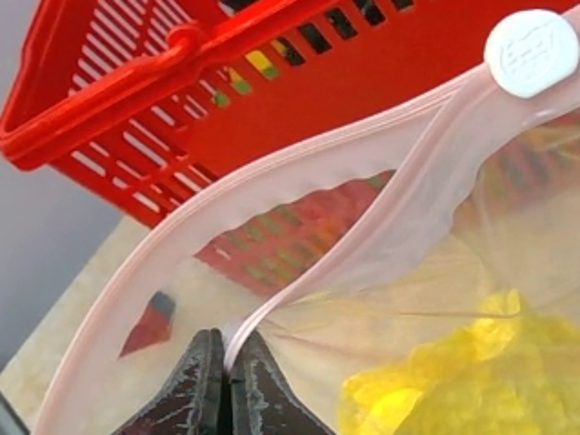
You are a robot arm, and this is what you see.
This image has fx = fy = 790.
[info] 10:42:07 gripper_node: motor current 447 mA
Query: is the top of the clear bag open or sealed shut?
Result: it's open
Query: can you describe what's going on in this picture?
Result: a dark gripper is at the edge of a see-through plastic bag with a pale pink rim and a round white piece on it. something crumpled and yellow shows through the bag. behind it there's a red plastic basket with slotted sides.
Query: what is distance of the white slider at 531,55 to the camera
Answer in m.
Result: 0.145m
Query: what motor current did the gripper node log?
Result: 447 mA
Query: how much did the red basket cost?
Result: i can't tell the price of the basket from a photo.
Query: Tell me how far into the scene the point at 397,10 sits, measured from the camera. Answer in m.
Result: 0.396m
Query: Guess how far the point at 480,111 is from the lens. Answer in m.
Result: 0.150m
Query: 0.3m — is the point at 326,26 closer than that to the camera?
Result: No
